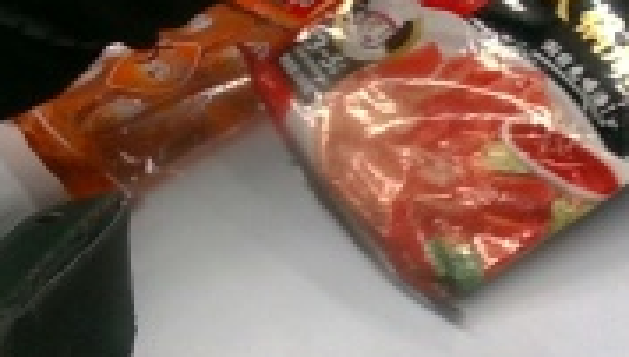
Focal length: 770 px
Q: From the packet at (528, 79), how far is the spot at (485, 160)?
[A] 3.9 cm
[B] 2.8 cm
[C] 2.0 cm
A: [A]
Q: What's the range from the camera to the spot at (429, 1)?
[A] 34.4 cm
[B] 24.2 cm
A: [A]
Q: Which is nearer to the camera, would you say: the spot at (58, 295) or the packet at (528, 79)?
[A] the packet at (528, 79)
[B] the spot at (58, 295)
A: [B]
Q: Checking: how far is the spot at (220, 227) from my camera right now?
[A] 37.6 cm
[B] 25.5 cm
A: [A]
